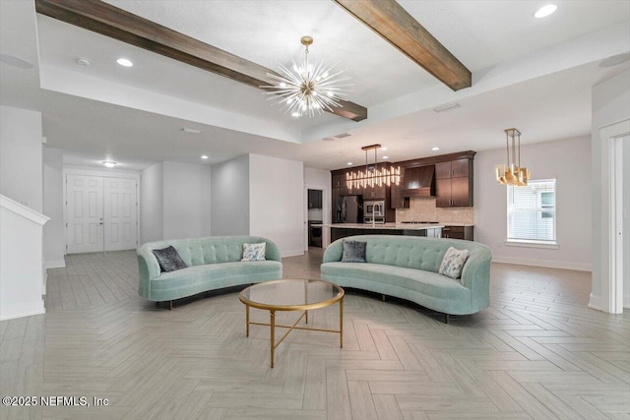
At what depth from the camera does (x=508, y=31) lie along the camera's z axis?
9.78 ft

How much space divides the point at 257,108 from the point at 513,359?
4696 mm

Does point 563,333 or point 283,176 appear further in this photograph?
point 283,176

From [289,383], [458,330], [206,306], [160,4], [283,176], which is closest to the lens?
[289,383]

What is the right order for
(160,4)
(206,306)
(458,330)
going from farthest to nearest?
(206,306) → (458,330) → (160,4)

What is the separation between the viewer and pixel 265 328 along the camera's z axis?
3166 mm

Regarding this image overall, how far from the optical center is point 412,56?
10.1 ft

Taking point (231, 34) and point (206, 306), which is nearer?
point (231, 34)

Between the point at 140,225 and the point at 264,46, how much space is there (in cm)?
891

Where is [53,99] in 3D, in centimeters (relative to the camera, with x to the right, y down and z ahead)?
(-343, -145, 397)

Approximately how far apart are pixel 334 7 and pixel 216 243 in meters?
3.61

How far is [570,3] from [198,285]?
4.82 metres

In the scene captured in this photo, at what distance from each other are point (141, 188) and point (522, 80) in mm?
10571

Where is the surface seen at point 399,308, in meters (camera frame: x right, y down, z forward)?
(1.06, 1.24, 3.82)

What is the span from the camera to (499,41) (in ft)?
10.4

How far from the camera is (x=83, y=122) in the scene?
193 inches

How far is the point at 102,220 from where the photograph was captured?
9.33 metres

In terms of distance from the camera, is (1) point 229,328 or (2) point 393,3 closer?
(2) point 393,3

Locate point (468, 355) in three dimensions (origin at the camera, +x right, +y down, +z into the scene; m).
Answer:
(1.30, 1.24, 2.57)

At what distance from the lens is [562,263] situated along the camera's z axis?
253 inches

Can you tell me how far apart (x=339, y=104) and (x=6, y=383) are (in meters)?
4.27

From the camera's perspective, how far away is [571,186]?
6336 mm

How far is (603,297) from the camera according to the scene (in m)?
3.64
